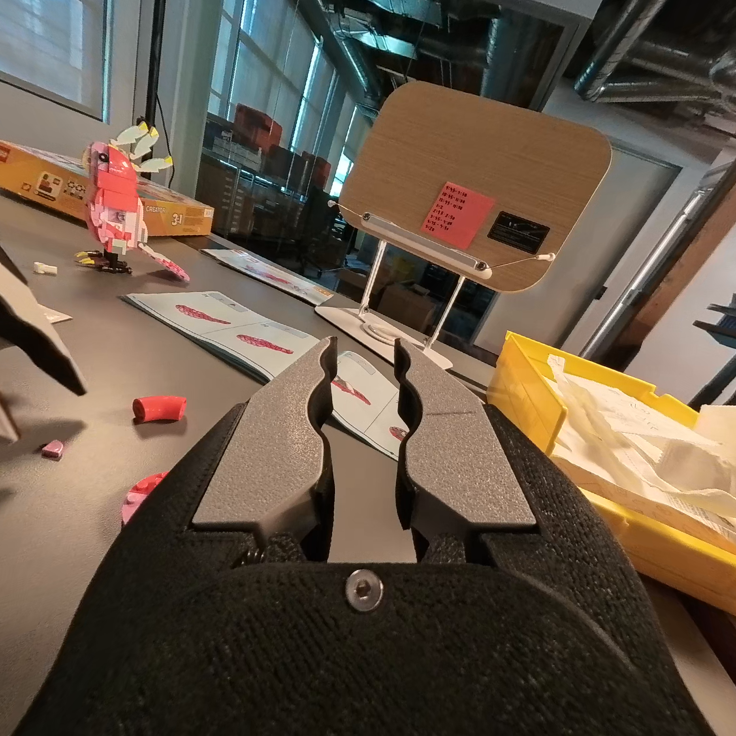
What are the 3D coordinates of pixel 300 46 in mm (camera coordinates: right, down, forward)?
(-899, -4332, 4294)

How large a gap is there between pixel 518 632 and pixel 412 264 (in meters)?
4.502

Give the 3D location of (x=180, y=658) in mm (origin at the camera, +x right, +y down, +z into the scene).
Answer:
(-25, 39, 43)

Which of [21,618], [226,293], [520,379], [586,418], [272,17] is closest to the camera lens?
[21,618]

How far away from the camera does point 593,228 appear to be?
3.411 meters

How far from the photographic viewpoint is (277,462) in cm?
7.6

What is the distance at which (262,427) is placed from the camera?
0.285 feet

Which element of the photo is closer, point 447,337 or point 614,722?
point 614,722

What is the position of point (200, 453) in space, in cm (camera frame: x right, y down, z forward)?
(-4.2, 2.1, 7.9)

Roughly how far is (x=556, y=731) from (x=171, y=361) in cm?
30.2

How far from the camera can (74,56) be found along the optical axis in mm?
2387

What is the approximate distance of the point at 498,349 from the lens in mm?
4037

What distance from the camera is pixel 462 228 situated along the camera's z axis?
0.463 metres

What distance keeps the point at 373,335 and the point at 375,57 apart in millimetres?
5628

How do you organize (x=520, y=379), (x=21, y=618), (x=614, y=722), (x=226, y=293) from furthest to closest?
1. (x=226, y=293)
2. (x=520, y=379)
3. (x=21, y=618)
4. (x=614, y=722)

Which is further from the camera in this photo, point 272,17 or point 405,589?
point 272,17

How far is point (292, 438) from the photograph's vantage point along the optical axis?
8.3 centimetres

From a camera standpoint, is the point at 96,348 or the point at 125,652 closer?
the point at 125,652

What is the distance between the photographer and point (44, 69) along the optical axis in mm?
2268

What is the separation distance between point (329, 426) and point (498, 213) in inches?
15.22

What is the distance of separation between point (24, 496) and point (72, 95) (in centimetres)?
381.2

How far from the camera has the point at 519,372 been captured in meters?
0.351

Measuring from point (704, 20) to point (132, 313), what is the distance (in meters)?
4.211
